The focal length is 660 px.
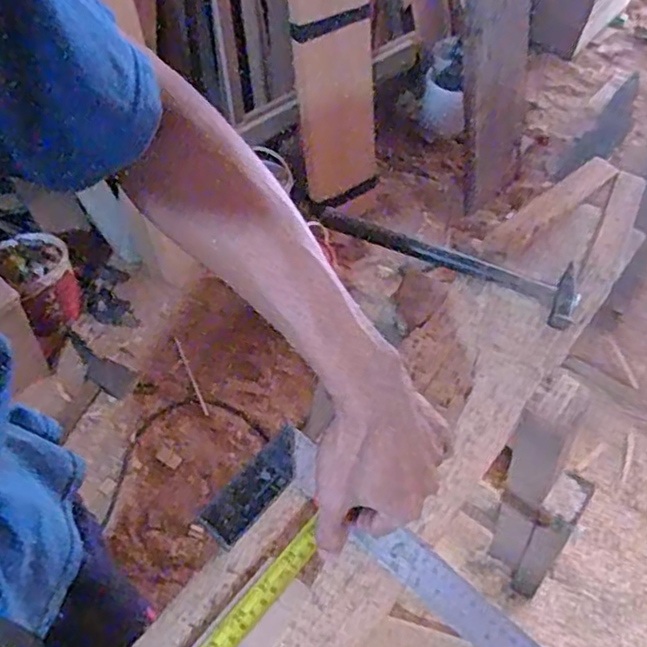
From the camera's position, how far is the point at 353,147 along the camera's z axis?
1.87 metres

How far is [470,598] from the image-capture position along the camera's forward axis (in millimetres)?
597

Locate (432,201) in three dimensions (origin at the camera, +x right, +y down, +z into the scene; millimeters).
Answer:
(337, -386, 2088)

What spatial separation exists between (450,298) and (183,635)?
0.45 metres

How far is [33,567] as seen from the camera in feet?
1.47

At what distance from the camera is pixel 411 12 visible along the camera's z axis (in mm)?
2200

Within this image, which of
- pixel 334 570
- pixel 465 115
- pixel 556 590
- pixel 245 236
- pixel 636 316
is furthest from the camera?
pixel 465 115

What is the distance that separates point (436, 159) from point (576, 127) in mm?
532

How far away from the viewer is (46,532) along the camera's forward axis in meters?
0.46

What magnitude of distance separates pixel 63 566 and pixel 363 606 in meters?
0.25

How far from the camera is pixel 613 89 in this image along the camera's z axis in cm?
257.5

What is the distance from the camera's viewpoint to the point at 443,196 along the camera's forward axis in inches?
83.23

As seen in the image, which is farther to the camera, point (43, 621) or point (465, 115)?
point (465, 115)

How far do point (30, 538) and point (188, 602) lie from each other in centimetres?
16.8

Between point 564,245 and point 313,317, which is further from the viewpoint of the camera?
point 564,245

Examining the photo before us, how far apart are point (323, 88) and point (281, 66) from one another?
135 millimetres

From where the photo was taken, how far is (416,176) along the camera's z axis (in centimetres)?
221.3

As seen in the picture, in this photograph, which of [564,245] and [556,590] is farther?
[556,590]

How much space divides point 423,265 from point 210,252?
0.44 meters

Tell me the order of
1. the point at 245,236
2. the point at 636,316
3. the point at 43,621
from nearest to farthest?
the point at 245,236, the point at 43,621, the point at 636,316

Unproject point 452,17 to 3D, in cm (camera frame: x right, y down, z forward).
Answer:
(41.3, -98.9, 212.8)

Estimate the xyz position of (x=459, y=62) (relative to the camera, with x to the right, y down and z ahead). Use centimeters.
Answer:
(44.6, -86.7, 218.9)

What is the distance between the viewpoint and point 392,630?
1.19m
